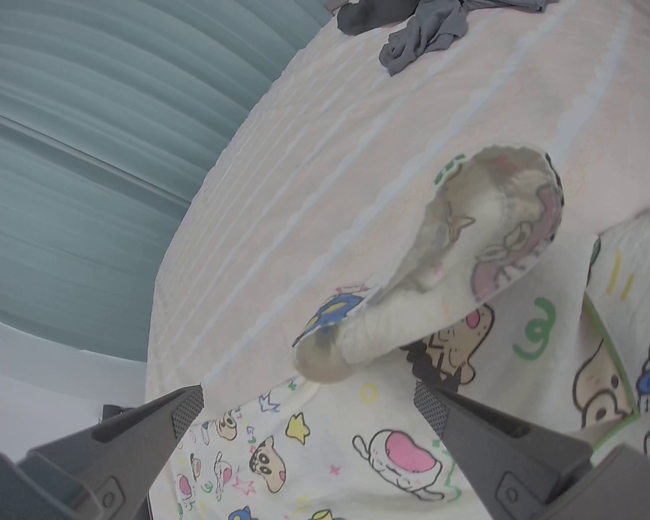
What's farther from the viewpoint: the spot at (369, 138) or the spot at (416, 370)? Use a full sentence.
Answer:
Between the spot at (369, 138) and the spot at (416, 370), the more distant from the lens is the spot at (369, 138).
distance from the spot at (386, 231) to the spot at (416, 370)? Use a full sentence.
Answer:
The straight-line distance between the spot at (386, 231) and the spot at (416, 370) is 0.095 m.
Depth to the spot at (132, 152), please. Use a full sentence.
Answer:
The z-distance from the camera to the spot at (132, 152) is 0.822 m.
